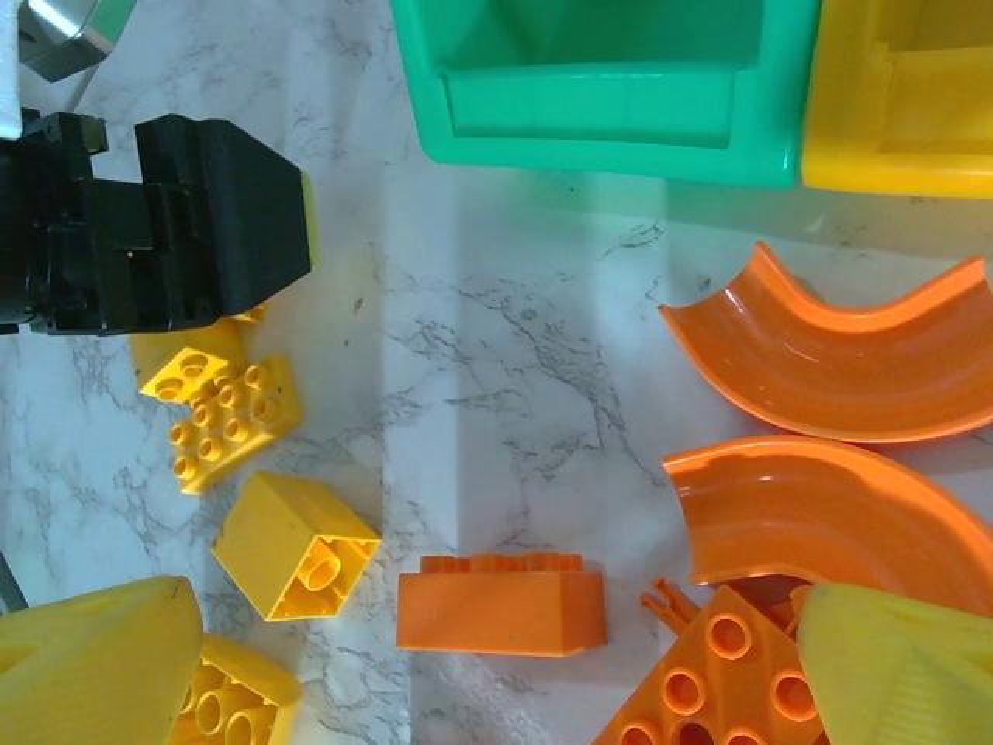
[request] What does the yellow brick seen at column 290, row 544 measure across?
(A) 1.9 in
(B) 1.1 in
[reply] (A)
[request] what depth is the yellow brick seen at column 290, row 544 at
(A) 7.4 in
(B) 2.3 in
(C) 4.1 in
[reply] (A)
